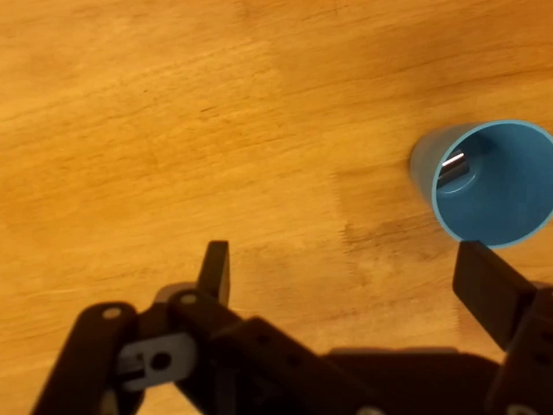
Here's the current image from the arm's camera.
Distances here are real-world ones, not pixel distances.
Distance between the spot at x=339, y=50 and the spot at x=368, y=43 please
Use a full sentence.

The Euclidean distance from the spot at x=339, y=50 to the spot at x=368, y=43 measures 0.021 m.

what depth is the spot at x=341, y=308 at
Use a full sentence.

From the lens, the spot at x=341, y=308 is about 0.361 m away.

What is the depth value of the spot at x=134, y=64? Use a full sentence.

The spot at x=134, y=64 appears at a camera distance of 0.308 m.

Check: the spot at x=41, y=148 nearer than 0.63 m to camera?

Yes.

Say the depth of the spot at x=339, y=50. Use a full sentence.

The estimated depth of the spot at x=339, y=50 from the camera is 0.303 m.

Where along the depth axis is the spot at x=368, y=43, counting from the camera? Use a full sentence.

The range from the camera to the spot at x=368, y=43 is 0.301 m.

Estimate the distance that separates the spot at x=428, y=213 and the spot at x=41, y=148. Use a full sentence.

The segment joining the spot at x=428, y=213 and the spot at x=41, y=148 has a length of 0.307 m.

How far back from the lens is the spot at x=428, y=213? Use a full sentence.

From the viewpoint of this photo, the spot at x=428, y=213 is 0.336 m away.

